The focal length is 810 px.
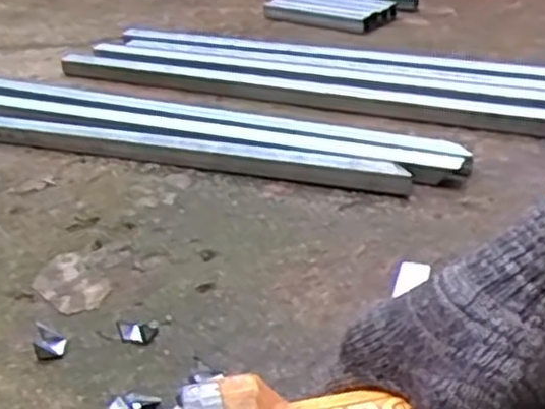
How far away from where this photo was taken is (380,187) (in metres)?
0.686

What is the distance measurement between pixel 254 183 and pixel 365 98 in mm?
186

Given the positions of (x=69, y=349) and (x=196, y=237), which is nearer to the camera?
(x=69, y=349)

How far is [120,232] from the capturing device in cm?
65.5

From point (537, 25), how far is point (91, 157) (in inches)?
24.43

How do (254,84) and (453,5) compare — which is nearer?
(254,84)

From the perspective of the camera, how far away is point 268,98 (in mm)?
861

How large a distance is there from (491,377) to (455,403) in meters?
0.015

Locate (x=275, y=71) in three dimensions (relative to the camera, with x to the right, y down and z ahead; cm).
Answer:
(0.3, -14.6, 89.2)

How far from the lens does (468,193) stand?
2.222 ft

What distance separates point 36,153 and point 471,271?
0.569 meters

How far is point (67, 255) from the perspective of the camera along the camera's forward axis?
62.4 cm

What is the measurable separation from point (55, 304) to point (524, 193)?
0.387m

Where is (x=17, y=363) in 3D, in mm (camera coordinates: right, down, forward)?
(-164, 103, 515)

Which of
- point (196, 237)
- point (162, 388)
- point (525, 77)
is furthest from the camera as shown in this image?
point (525, 77)

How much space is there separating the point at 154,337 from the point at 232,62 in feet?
1.530

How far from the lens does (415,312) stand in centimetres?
30.8

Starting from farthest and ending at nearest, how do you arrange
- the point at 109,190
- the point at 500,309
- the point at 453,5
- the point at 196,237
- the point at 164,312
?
the point at 453,5 > the point at 109,190 > the point at 196,237 > the point at 164,312 > the point at 500,309

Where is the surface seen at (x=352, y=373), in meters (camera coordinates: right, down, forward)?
(0.031, 0.066, 0.320)

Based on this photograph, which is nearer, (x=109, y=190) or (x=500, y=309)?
(x=500, y=309)

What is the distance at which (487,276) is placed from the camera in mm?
293

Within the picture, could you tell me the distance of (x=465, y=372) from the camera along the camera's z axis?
274mm

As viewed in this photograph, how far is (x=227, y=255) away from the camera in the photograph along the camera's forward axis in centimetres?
61.8
